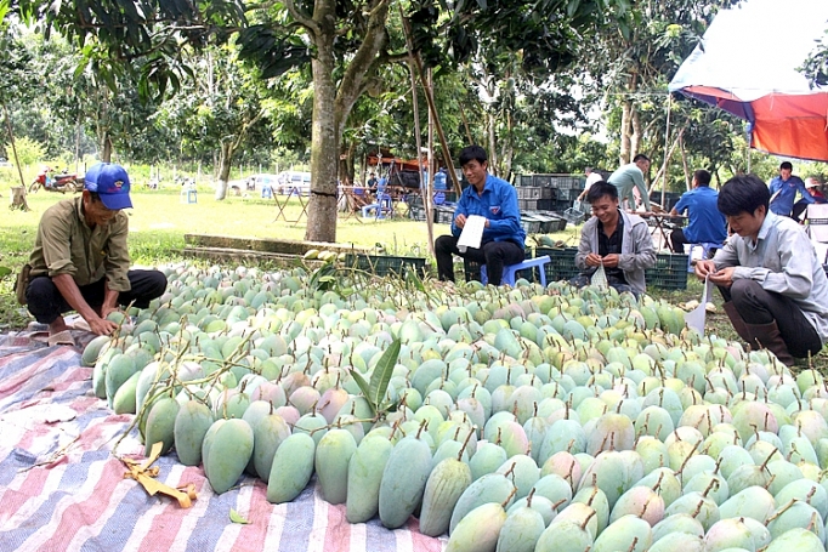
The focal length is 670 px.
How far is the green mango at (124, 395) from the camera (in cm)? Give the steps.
Edge pixels: (136, 372), (131, 414)
Physical span ≈ 12.0 cm
Span in the image = √((136 − 131)² + (414 − 372)²) = 42 px
Depth = focal length × physical span / span in the image = 670 × 12.0 / 42 = 191.4 cm
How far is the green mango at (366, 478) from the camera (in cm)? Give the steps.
Edge pixels: (376, 434), (355, 523)
Physical span ≈ 18.8 cm
Span in the image = √((376 − 355)² + (523 − 434)²) = 91 px
Depth = focal length × physical span / span in the image = 670 × 18.8 / 91 = 138.4 cm
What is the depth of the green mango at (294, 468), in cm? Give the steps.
Edge pixels: (298, 432), (283, 503)
Physical span ≈ 15.6 cm
Span in the image = √((298 − 283)² + (503 − 432)²) = 73 px
Depth = focal length × physical span / span in the image = 670 × 15.6 / 73 = 143.2 cm
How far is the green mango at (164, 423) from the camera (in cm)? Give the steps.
Edge pixels: (171, 397), (161, 454)
Physical span ≈ 13.8 cm
Span in the image = √((171 − 161)² + (454 − 397)²) = 58 px
Depth = focal length × physical span / span in the image = 670 × 13.8 / 58 = 159.4 cm
